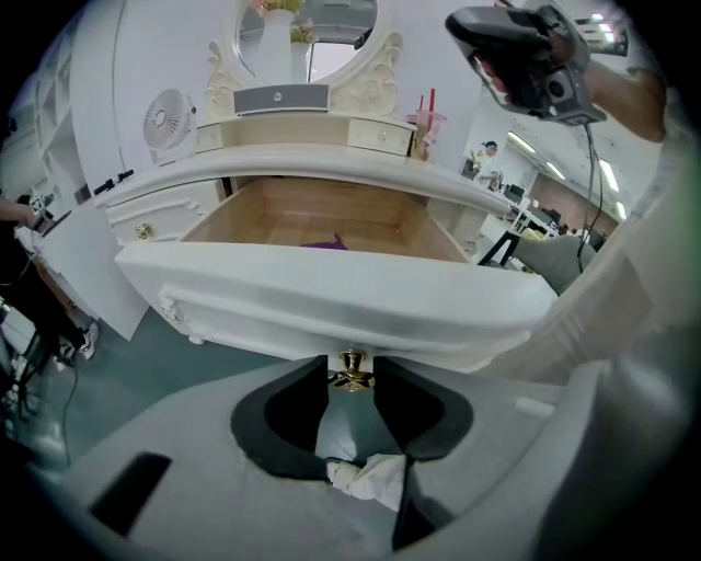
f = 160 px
depth excess of the point at (x=490, y=183) over the point at (x=209, y=190) (millimeters) ... 2166
nearer item, the point at (x=297, y=202) vs the point at (x=230, y=230) ... point at (x=230, y=230)
range to the point at (x=336, y=133) (millimeters) ... 380
